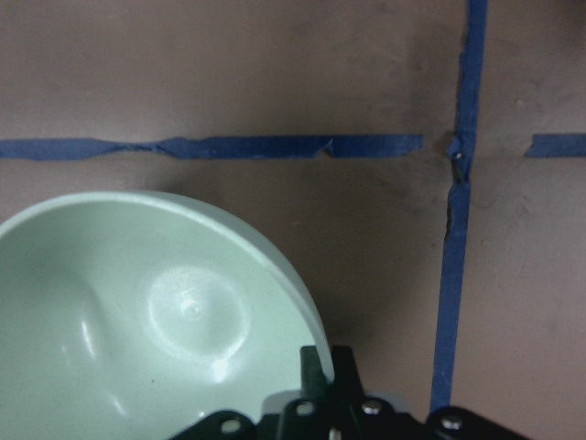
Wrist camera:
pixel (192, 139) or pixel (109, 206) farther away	pixel (192, 139)
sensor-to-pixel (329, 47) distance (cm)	18
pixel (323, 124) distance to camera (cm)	18
